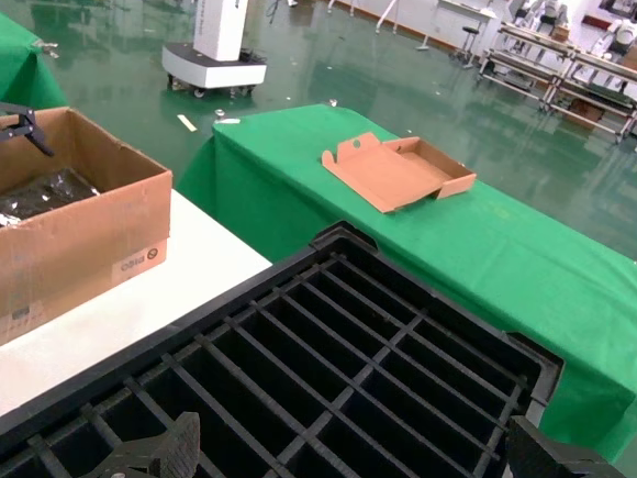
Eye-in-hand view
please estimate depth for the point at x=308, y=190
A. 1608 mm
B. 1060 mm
B
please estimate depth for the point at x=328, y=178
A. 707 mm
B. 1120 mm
B
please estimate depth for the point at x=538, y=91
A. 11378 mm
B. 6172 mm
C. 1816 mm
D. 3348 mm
B
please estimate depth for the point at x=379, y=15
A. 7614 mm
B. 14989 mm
A
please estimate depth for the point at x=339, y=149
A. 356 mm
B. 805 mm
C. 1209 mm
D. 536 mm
C
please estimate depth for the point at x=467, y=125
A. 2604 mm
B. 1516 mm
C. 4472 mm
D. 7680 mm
C
